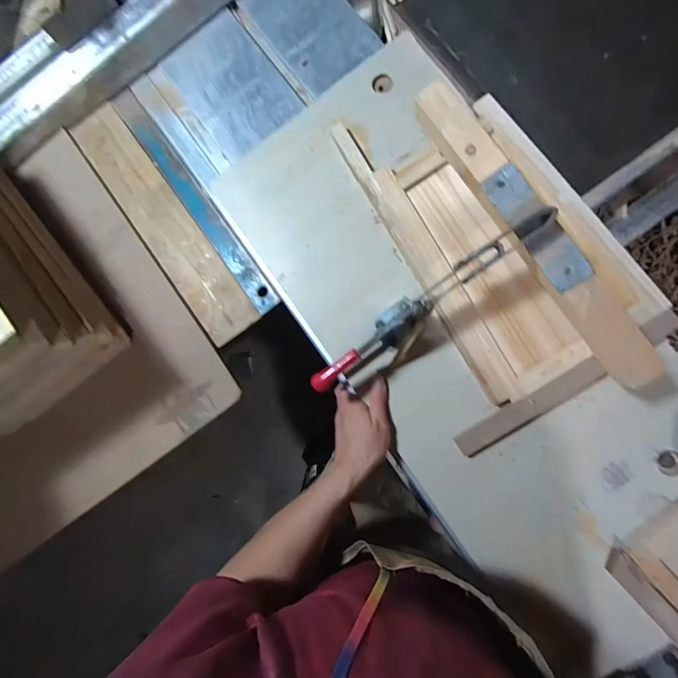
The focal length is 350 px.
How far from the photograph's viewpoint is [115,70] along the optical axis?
61.5 cm

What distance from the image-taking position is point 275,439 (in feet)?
4.717

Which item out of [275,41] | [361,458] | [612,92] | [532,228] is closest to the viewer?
[532,228]

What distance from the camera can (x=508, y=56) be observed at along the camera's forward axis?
536mm

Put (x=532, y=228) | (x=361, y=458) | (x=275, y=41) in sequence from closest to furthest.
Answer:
(x=532, y=228) → (x=361, y=458) → (x=275, y=41)

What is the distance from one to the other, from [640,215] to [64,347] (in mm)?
844

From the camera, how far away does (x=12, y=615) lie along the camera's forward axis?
109.7 cm

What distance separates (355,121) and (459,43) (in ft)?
0.659

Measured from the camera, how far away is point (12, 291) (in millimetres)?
407

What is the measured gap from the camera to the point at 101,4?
54.9cm

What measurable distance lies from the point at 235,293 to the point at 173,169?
23.9 cm

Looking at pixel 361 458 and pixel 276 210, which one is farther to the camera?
pixel 276 210

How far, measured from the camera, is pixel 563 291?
410 mm

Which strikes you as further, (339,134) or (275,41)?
(275,41)

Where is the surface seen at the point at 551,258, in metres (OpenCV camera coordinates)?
(0.245, -0.093, 0.407)

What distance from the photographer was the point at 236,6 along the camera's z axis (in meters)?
0.626

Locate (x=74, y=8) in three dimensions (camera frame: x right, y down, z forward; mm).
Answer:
(-402, -502, 537)

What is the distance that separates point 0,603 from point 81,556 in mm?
262

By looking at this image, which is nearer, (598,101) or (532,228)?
(532,228)

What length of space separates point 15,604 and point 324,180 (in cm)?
157.0

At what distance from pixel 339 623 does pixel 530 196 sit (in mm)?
462

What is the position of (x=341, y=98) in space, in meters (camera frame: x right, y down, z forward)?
(0.004, -0.381, 0.559)

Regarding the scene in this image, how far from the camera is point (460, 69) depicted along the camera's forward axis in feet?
1.772
